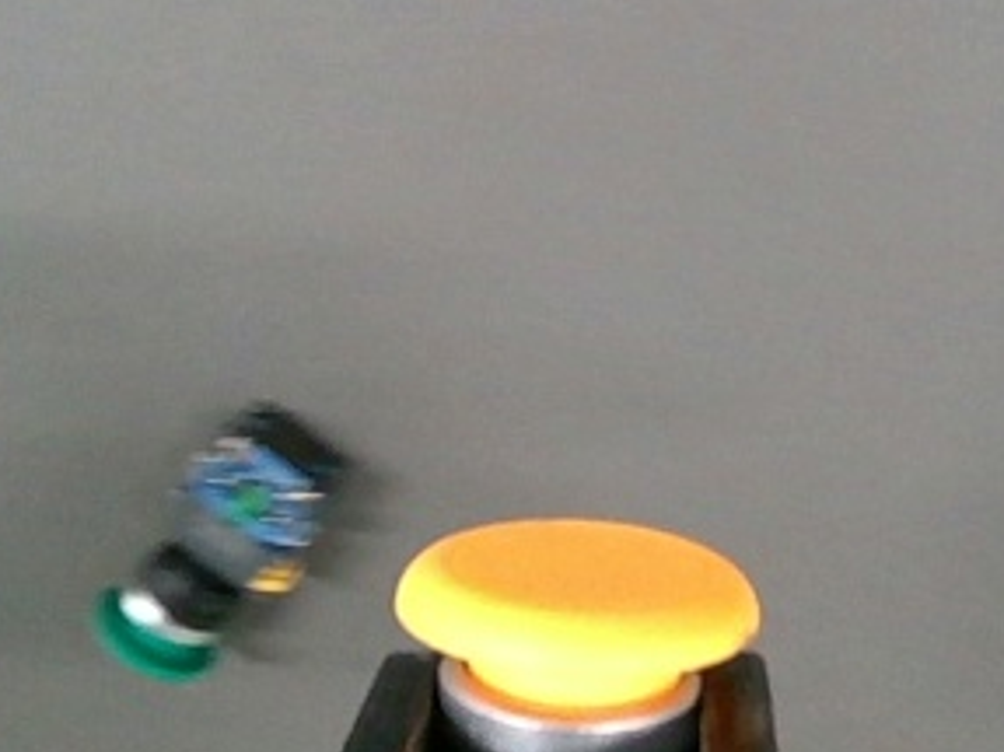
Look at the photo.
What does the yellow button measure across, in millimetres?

Approximately 38 mm.

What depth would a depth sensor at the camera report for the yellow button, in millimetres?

It's 140 mm away.

